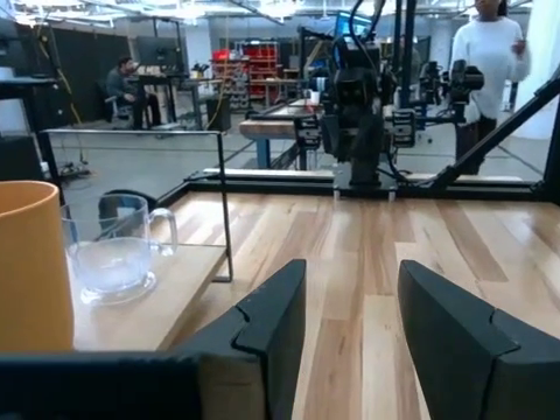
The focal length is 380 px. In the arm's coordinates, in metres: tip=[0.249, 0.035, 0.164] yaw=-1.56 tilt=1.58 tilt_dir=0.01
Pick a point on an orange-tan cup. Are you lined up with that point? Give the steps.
Orange-tan cup: at (9, 289)
Where the gripper would land, going straight down: below the image
Offset right in the image ~ -0.196 m
Offset up in the image ~ 0.094 m
Image right, in the arm's axes = (cos(yaw), sin(yaw)) = (cos(-1.56), sin(-1.56)) = (0.011, -1.000)
Image up, in the arm's axes = (-sin(yaw), cos(yaw)) = (1.000, 0.011)
Move = offset right * image right + offset up * image up = -0.196 * (0.011, -1.000) + 0.094 * (1.000, 0.011) = (0.092, 0.197) m
Target = tip + move = (0.249, 0.035) + (0.092, 0.197) = (0.341, 0.232) m
Distance to move = sqrt(0.092**2 + 0.197**2) = 0.217 m
Lined up (within 0.02 m)? 0.217 >= 0.02, so no
